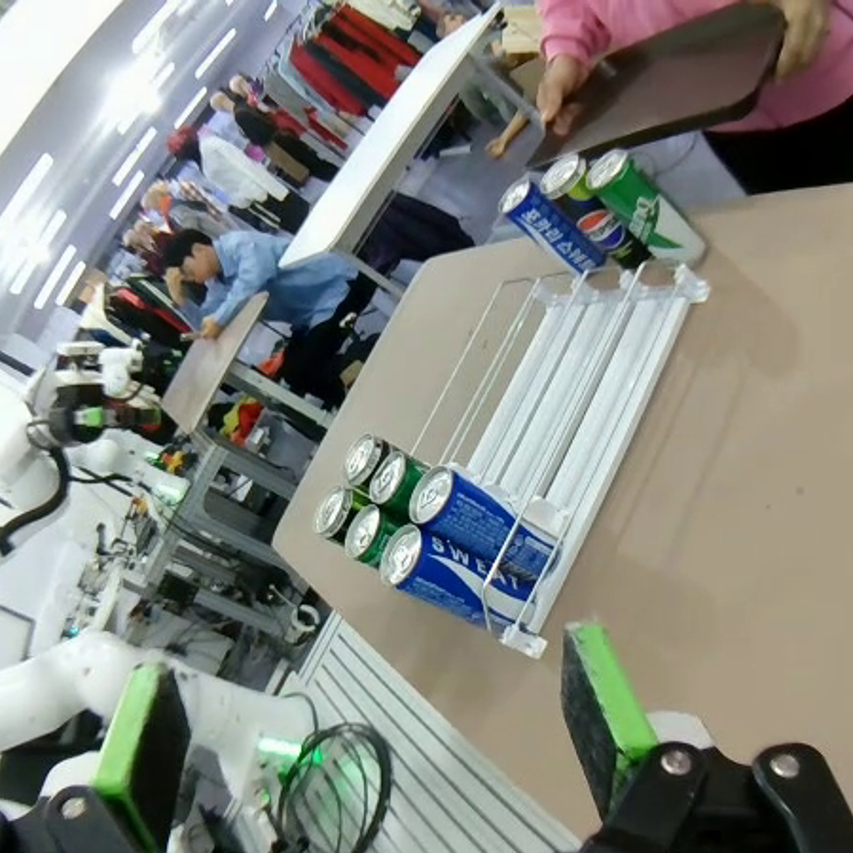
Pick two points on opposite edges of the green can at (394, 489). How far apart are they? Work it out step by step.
Physical size ≈ 5.2 cm
Endpoints: (385, 508), (411, 457)
Size in the image = √((411 − 385)² + (508 − 457)²) = 57 px
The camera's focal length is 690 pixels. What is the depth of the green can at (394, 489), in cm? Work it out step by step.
Distance = focal length × physical size ÷ size in the image = 690 × 5.2 ÷ 57 = 62.9 cm
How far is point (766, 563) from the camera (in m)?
0.435
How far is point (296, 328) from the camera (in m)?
2.905
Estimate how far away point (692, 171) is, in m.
2.207
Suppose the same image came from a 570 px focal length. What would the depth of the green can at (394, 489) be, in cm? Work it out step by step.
Distance = focal length × physical size ÷ size in the image = 570 × 5.2 ÷ 57 = 52.0 cm
